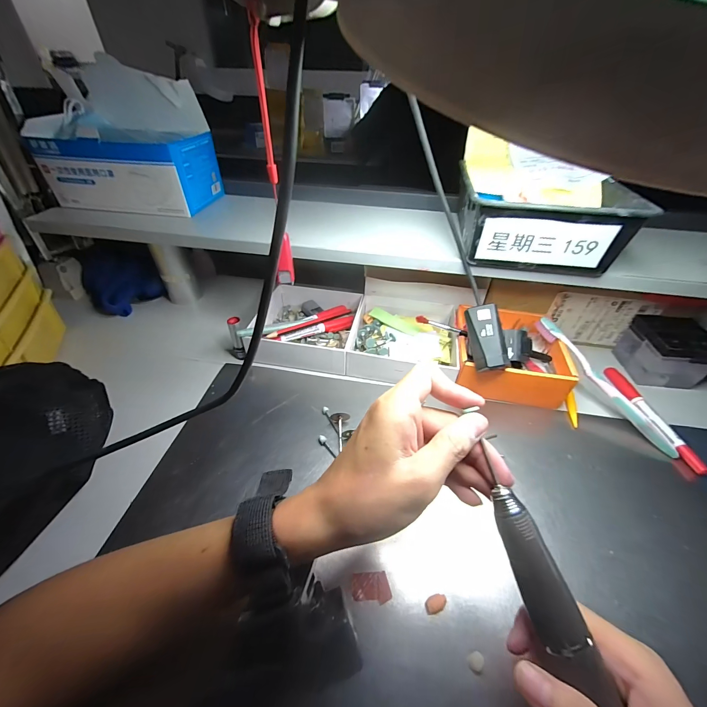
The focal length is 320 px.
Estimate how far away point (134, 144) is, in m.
0.351
